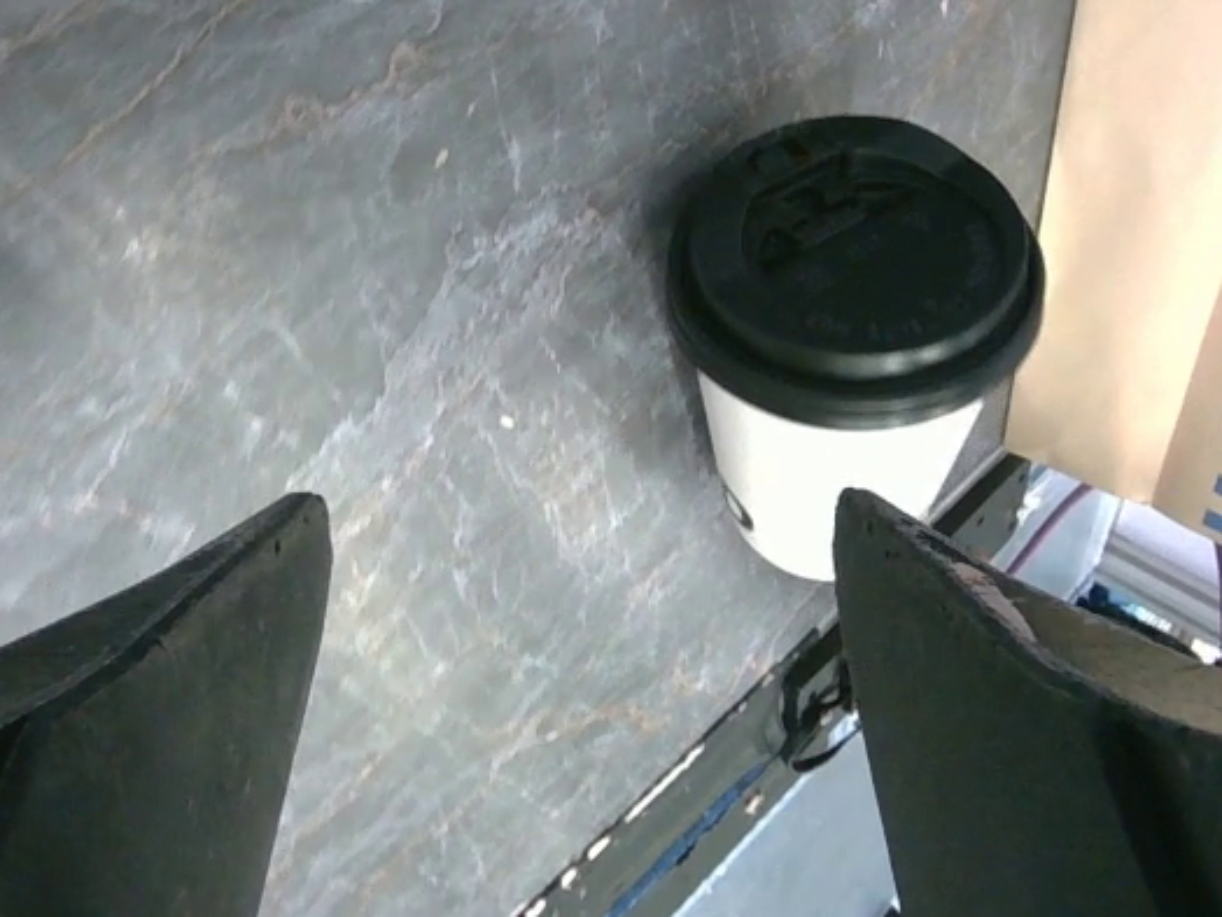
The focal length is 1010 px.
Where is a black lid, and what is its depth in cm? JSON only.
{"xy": [852, 248], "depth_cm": 23.2}
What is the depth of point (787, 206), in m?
0.241
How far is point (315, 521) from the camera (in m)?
0.140
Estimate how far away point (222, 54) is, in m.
0.168
